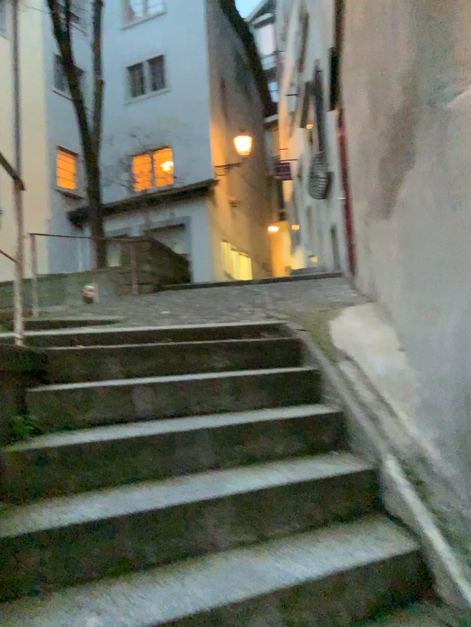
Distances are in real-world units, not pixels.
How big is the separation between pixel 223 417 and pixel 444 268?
1063 millimetres

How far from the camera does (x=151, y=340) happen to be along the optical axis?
9.50 feet

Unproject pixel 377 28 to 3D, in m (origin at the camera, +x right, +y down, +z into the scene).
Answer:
(0.77, -1.55, 2.83)

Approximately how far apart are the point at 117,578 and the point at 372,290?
284 centimetres

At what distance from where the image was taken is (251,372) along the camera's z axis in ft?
8.77

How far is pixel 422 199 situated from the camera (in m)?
2.18

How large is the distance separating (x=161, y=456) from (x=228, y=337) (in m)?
1.19

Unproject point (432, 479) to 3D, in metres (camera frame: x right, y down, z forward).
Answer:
(0.72, 0.61, 1.93)

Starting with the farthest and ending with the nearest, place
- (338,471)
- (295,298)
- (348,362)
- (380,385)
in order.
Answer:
1. (295,298)
2. (348,362)
3. (380,385)
4. (338,471)

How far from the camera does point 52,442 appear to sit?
6.21ft

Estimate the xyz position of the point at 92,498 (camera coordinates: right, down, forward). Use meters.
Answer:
(-0.49, 0.63, 1.81)

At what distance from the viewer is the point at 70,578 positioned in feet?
5.01

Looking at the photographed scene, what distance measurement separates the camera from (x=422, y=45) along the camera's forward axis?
6.32 ft

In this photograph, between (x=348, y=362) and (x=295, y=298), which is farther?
(x=295, y=298)

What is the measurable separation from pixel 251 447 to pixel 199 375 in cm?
59

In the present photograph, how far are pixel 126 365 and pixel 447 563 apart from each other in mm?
1637

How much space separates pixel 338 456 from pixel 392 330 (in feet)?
3.49

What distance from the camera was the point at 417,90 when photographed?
2.06 metres

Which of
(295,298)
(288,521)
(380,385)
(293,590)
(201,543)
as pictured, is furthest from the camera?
(295,298)

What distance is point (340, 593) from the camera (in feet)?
5.00

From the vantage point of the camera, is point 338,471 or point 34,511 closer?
point 34,511

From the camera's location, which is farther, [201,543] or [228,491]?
[228,491]

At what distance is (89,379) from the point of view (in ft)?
7.93
